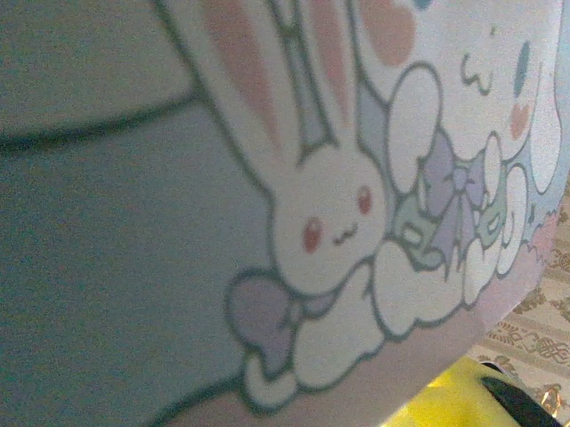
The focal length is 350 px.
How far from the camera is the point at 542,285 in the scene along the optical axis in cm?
55.6

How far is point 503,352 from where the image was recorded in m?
0.548

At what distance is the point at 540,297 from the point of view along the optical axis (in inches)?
21.74

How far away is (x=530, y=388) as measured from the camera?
526mm

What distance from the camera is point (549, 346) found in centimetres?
53.2

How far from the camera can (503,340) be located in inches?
21.73

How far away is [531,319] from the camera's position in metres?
0.548

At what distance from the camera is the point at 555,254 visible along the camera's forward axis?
562mm
